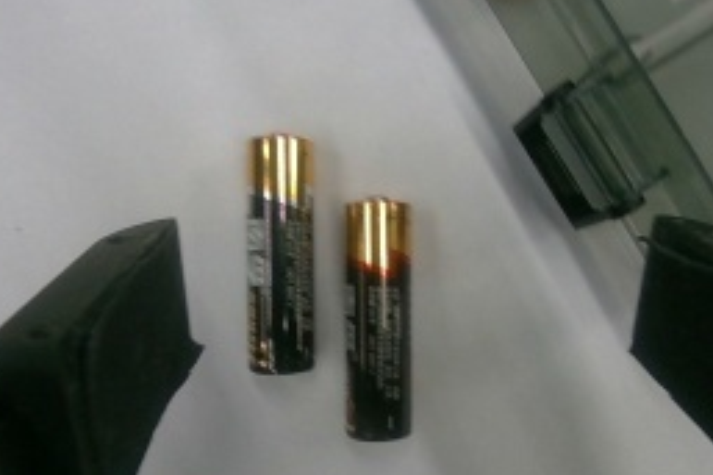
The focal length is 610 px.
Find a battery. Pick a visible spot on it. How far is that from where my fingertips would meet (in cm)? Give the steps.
Where the fingertips would meet: at (415, 301), depth ≈ 11.2 cm
Battery: at (375, 218), depth ≈ 12.2 cm
Forward = object depth - fingertip depth = 12.2 - 11.2 = 1.0 cm
Right of the fingertips ≈ -0.7 cm
Down from the fingertips ≈ -1.6 cm
Straight-line distance = √(forward² + right² + down²) = √(1.0² + (-0.7)² + (-1.6)²) = 2.0 cm
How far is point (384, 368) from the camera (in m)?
0.123
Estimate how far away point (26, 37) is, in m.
0.135
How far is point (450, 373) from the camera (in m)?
0.134
